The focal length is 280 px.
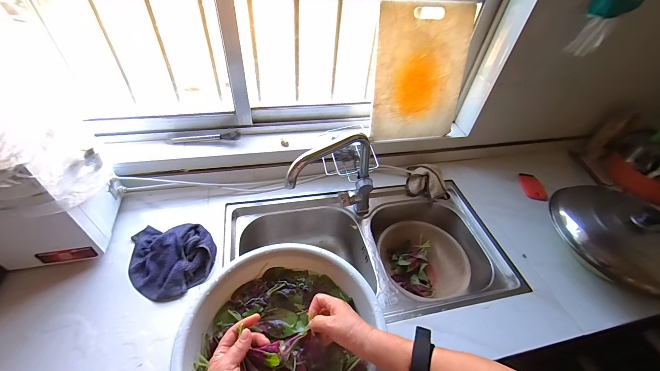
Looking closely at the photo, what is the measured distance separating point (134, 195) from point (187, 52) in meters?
0.401

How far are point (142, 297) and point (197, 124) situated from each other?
1.600 feet

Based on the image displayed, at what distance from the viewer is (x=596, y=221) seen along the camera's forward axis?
0.677 m

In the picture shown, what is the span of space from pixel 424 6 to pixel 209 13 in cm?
53.5

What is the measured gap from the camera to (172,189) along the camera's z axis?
78.8 cm

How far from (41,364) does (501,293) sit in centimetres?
95.2

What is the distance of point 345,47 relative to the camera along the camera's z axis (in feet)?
2.553

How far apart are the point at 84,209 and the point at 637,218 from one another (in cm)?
124.4

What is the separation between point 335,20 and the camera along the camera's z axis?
0.725 metres

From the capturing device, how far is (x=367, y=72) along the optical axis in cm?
85.6

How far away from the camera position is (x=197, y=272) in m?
0.626

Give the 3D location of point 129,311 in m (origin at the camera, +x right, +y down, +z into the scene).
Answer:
(-0.405, 0.254, 0.567)

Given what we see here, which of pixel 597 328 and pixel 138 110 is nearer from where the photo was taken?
pixel 597 328

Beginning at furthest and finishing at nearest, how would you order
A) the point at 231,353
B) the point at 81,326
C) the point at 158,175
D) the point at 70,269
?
the point at 158,175, the point at 70,269, the point at 81,326, the point at 231,353

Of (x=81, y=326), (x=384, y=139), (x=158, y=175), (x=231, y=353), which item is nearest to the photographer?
(x=231, y=353)

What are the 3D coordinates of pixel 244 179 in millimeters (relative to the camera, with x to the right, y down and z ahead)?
(-251, -17, 823)

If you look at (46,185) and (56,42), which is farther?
(56,42)

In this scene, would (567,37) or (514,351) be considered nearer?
(514,351)

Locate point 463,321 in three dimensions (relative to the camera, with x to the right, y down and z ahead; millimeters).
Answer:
(286, 292, 599)

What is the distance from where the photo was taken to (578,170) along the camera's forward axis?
1.002 meters

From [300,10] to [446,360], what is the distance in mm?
772

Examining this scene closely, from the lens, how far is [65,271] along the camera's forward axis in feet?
1.981

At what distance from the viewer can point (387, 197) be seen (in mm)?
899
